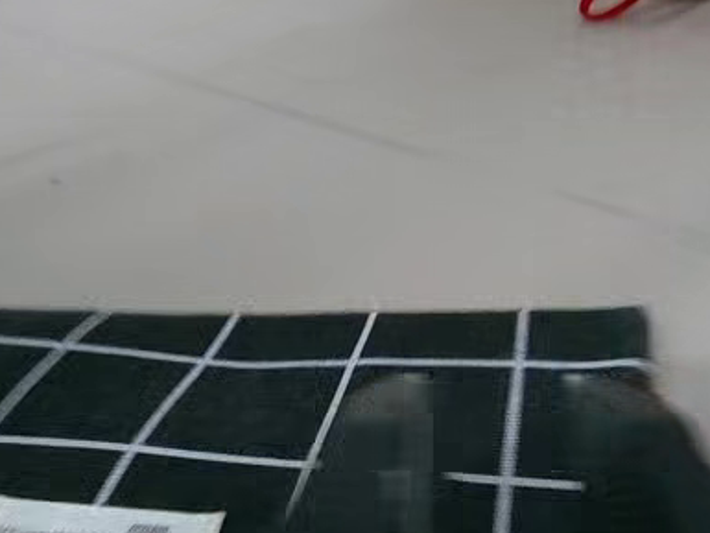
In camera coordinates, the spot at (x=655, y=353) has a depth of 7.6in.
The scene depth at the spot at (x=661, y=489) is 2.7in.
The estimated depth of the spot at (x=572, y=332) from the camera is 7.8in.
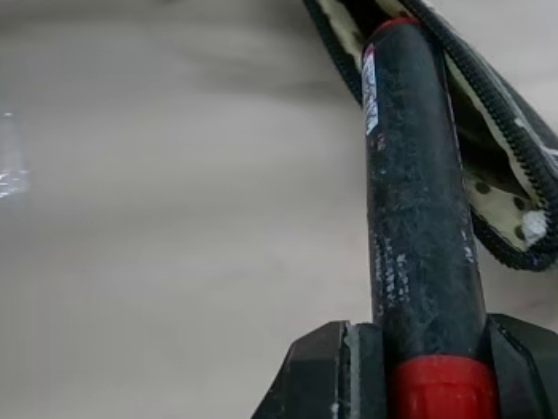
In camera coordinates, the spot at (x=322, y=408) has a depth of 2.6in.
The scene depth at the spot at (x=3, y=117) is 11.3in.
The estimated depth of the spot at (x=239, y=279) from the camera is 9.0in.
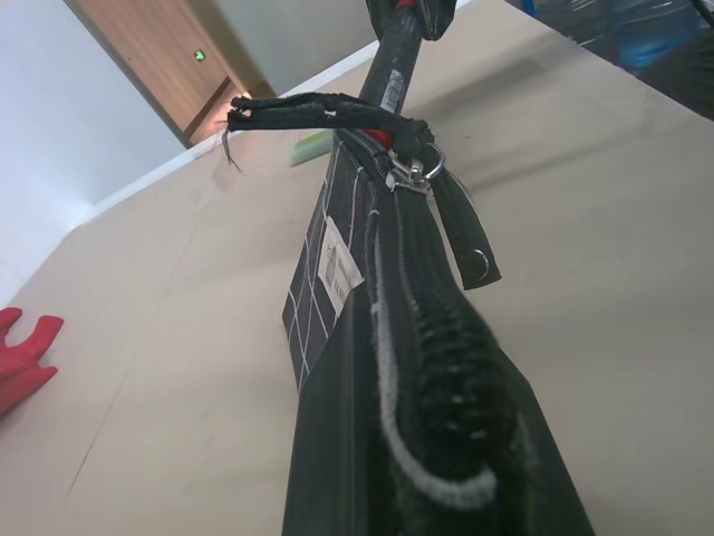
In camera coordinates, the spot at (x=702, y=424) has a depth of 5.1in.
The scene depth at the spot at (x=77, y=436) is 12.4in.
The estimated depth of the spot at (x=566, y=198) from the camera is 8.9in.
